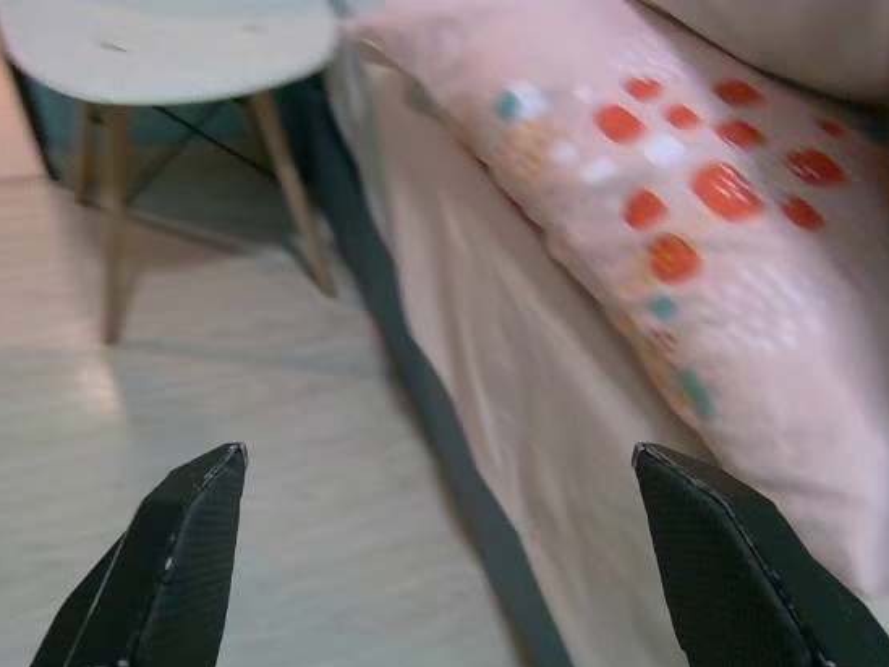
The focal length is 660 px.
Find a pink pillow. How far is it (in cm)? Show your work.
Position in the image: (677, 243)
Opposite edges: (610, 316), (837, 119)
Size in pixels = √((837 - 610)² + (316 - 119)²) = 301 px
Actual size ≈ 18.5 cm
Distance = focal length · actual size / size in pixels = 660 · 18.5 / 301 = 40.6 cm
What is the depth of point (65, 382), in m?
0.90
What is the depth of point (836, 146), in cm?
40.3
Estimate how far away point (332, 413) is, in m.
0.91
